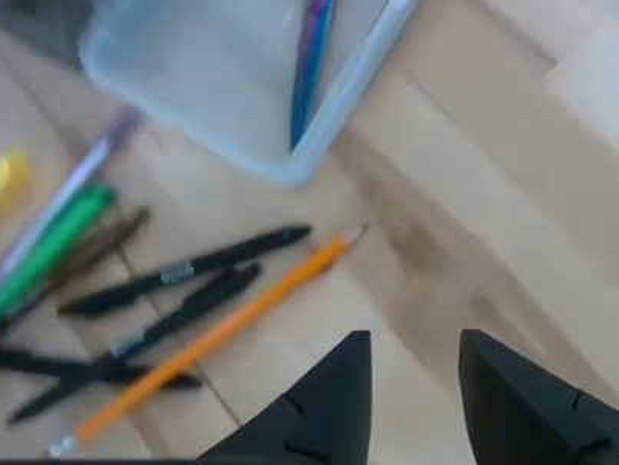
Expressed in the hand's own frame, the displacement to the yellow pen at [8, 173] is 22.2 centimetres left, 0.8 centimetres up and 19.0 centimetres forward.
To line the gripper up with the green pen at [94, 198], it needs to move 16.5 centimetres left.
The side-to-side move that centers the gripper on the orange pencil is 3.6 centimetres left.
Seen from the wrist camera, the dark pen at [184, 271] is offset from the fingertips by 10.9 centimetres left.
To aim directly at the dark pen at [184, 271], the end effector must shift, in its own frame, down.
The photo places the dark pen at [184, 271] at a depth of 25.4 centimetres.
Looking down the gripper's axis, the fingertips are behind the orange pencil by 13.5 centimetres.
